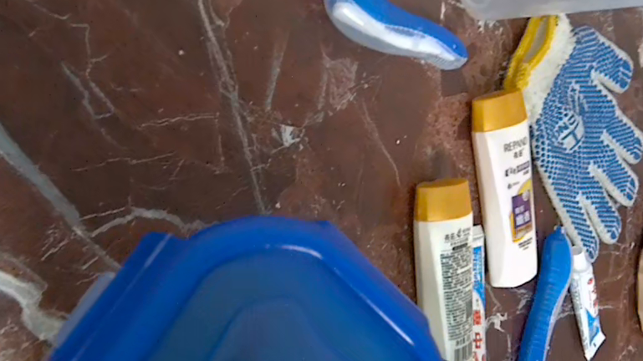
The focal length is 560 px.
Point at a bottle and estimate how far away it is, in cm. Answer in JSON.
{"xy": [504, 165], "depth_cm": 35.2}
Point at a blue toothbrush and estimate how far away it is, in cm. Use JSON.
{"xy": [554, 251], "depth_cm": 42.2}
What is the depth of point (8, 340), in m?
0.210
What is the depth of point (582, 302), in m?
0.454
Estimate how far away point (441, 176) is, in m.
0.353
